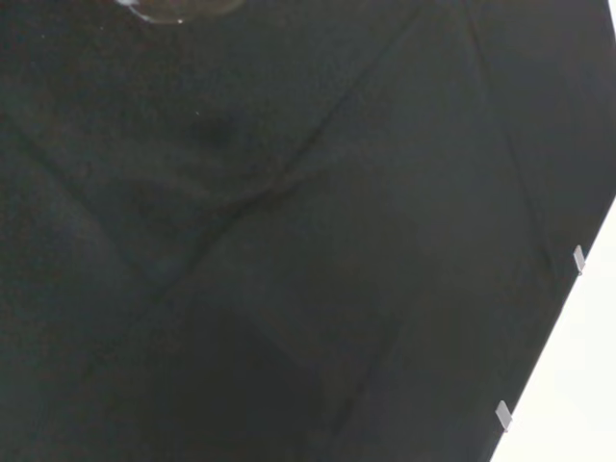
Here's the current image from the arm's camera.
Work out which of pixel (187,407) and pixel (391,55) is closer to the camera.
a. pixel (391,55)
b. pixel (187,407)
b. pixel (187,407)
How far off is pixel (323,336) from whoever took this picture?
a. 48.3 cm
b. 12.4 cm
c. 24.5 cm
a. 48.3 cm
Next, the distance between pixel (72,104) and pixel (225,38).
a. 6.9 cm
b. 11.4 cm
b. 11.4 cm
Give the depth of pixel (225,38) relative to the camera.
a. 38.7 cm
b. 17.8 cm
a. 38.7 cm
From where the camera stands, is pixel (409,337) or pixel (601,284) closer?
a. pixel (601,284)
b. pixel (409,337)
b. pixel (409,337)
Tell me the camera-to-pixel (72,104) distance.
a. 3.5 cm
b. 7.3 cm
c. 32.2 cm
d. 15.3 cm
c. 32.2 cm
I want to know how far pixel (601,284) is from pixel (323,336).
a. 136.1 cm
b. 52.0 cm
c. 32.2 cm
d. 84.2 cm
b. 52.0 cm
